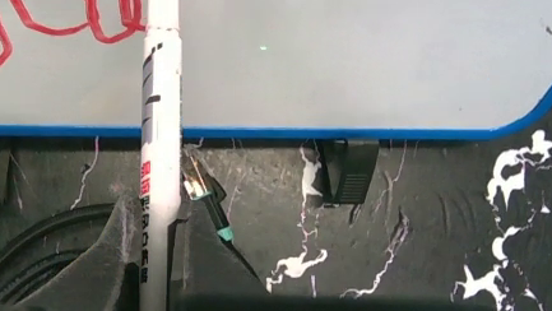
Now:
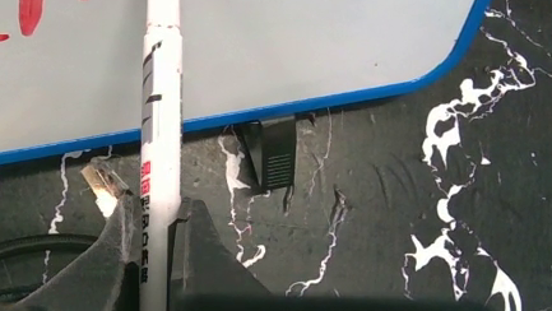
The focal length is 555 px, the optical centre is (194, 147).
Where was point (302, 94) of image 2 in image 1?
[386, 124]
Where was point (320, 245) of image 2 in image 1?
[378, 259]
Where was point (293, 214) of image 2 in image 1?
[358, 227]
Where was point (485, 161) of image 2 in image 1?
[545, 209]
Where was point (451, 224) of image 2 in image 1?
[504, 263]
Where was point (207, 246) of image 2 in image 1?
on the gripper
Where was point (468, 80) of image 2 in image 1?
[540, 132]
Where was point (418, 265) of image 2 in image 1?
[466, 294]
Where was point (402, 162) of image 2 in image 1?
[466, 197]
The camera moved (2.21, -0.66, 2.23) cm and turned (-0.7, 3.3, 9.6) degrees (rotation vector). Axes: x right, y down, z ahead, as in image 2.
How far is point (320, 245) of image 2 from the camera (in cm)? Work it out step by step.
In image 1: (378, 259)
Lens distortion: small
With the camera's turn undone = (378, 259) rotated by (0.7, -3.3, -9.6) degrees = (358, 221)
Disparity in x = 358 - 320 = 38 px
Pixels from centre = 358 - 194 = 164 px
Depth = (focal length * move right - pixels from centre * move ahead) / disparity = (555 * 2.21 - 164 * 2.23) / 38 = (1226.55 - 365.72) / 38 = 860.83 / 38 = 22.7 cm
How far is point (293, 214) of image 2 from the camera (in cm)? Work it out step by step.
In image 1: (358, 227)
Lens distortion: small
With the camera's turn undone = (358, 227) rotated by (0.7, -3.3, -9.6) degrees = (334, 194)
Disparity in x = 334 - 293 = 41 px
Pixels from centre = 334 - 194 = 140 px
Depth = (focal length * move right - pixels from centre * move ahead) / disparity = (555 * 2.21 - 140 * 2.23) / 41 = (1226.55 - 312.2) / 41 = 914.35 / 41 = 22.3 cm
